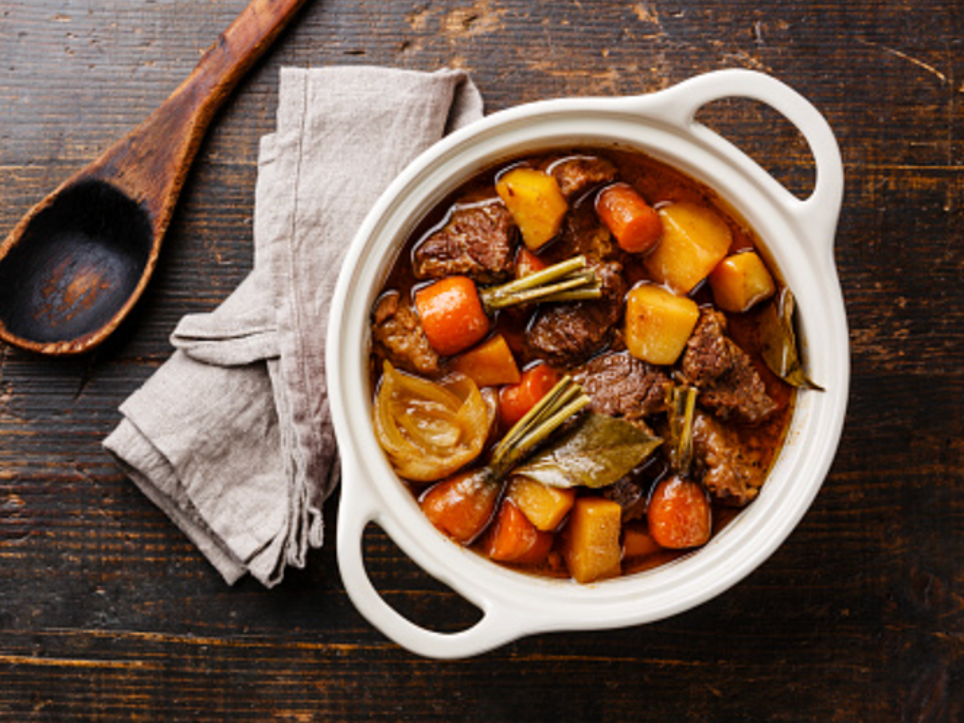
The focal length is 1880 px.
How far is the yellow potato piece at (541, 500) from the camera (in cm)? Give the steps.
Edges: (507, 489), (573, 506)
Actual size ≈ 3.1 cm
Size in pixels = √((573 - 507)² + (506 - 489)²) = 68 px
Depth = focal length · actual size / size in pixels = 1880 · 3.1 / 68 = 85.7 cm
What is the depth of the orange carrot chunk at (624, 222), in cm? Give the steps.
Edges: (606, 186), (651, 249)
Actual size ≈ 3.5 cm
Size in pixels = √((651 - 606)² + (249 - 186)²) = 77 px
Depth = focal length · actual size / size in pixels = 1880 · 3.5 / 77 = 85.5 cm
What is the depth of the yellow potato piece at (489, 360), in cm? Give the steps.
Edges: (453, 370), (506, 342)
Actual size ≈ 2.7 cm
Size in pixels = √((506 - 453)² + (370 - 342)²) = 60 px
Depth = focal length · actual size / size in pixels = 1880 · 2.7 / 60 = 84.6 cm
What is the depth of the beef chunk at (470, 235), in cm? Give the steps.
Edges: (416, 245), (516, 245)
Actual size ≈ 4.6 cm
Size in pixels = 516 - 416 = 100 px
Depth = focal length · actual size / size in pixels = 1880 · 4.6 / 100 = 86.5 cm
